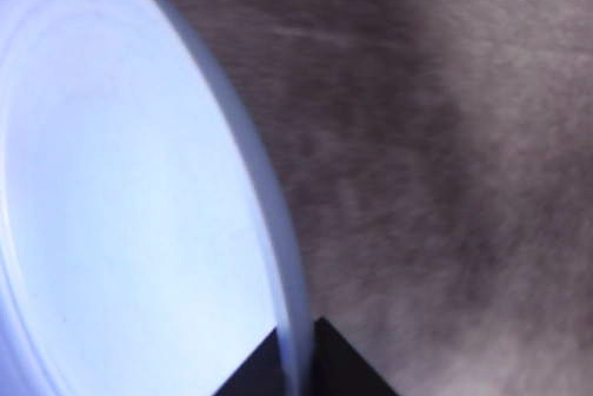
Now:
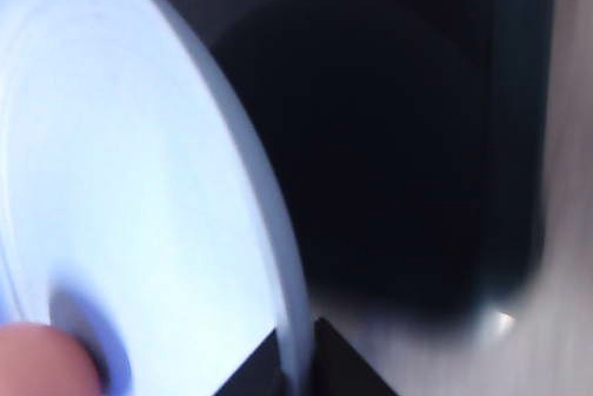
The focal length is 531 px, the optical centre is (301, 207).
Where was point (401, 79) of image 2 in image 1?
out of view
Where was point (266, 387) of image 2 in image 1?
on the gripper
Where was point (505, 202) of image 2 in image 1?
out of view
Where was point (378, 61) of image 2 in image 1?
out of view
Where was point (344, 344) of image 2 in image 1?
on the gripper
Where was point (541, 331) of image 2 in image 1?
out of view
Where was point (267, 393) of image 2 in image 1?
on the gripper
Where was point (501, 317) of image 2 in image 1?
out of view
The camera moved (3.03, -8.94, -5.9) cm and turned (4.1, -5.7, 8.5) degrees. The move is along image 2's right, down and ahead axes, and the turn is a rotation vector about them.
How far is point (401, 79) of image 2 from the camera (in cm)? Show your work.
Match in image 1: out of view, so can't triangulate
Depth ≈ 14.2 cm
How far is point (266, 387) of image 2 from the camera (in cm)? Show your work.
Match in image 1: it moves with the camera, so can't triangulate
Depth ≈ 8.9 cm
